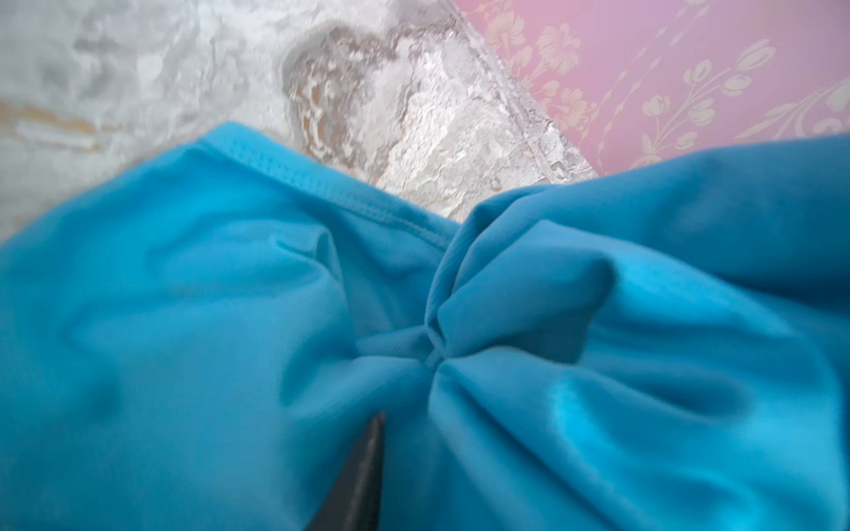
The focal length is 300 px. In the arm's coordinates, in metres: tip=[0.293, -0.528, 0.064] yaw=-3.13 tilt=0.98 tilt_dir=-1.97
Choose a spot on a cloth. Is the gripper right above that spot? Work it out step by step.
Cloth: at (184, 327)
Going straight down, the gripper lands at: (362, 423)
Gap right in the picture ≈ -0.071 m
Gap up in the picture ≈ 0.030 m
Picture right, in the arm's axes = (cos(yaw), sin(yaw)) = (cos(-3.13), sin(-3.13)) = (-1.000, -0.012)
Picture up, in the arm's axes = (-sin(yaw), cos(yaw)) = (0.012, -1.000)
Move = gap right · picture right + gap up · picture up = -0.071 · (-1.000, -0.012) + 0.030 · (0.012, -1.000) = (0.071, -0.029) m
Goal = tip + move = (0.293, -0.528) + (0.071, -0.029) = (0.364, -0.557) m
Length of the move = √(0.071² + (-0.029)²) = 0.077 m
Lined up (within 0.02 m)? 0.077 ≥ 0.02, so no
